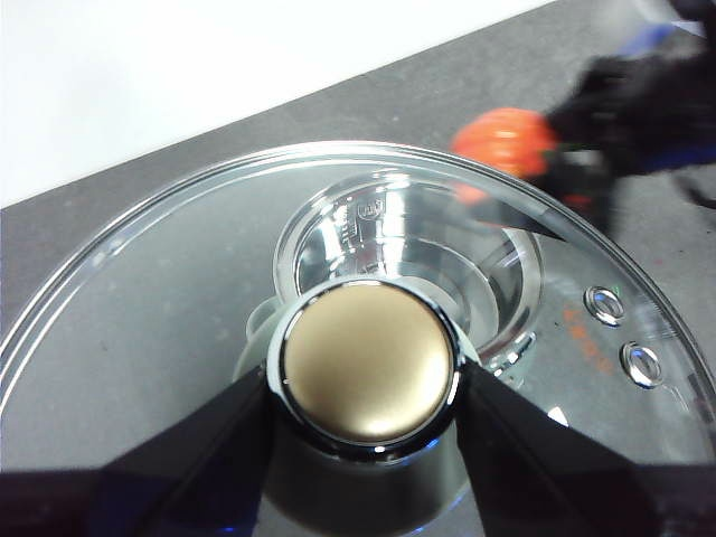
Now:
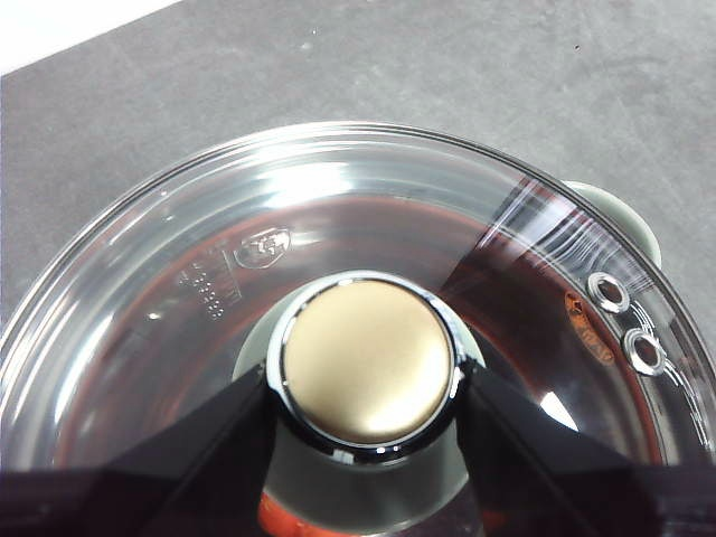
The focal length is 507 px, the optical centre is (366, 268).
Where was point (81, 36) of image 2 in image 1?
[267, 106]
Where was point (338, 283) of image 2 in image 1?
moved
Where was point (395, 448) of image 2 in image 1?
moved
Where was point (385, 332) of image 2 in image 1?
moved
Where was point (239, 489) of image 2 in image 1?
on the gripper
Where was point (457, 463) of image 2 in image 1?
moved
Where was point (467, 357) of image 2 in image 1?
moved
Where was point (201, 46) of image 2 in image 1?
[335, 115]
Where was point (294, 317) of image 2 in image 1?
moved
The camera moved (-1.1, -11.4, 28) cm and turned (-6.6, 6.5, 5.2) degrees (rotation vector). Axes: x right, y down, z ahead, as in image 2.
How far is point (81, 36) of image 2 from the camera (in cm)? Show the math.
Same point in image 1: (267, 106)
Lens distortion: small
With the camera's turn undone = (267, 106) rotated by (6.6, -6.5, -5.2) degrees = (181, 46)
Shift in x = 181 - 81 = 100 px
Pixels from centre = 181 - 366 = -185 px
Depth = (focal length × move right - pixels from centre × move ahead) / shift = (507 × (-1.1) - (-185) × 28) / 100 = (-557.7 - (-5180)) / 100 = 4622.3 / 100 = 46.2 cm
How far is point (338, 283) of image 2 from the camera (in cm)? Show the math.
Same point in image 1: it moved, so can't triangulate
Depth by eye ≈ 12.0 cm
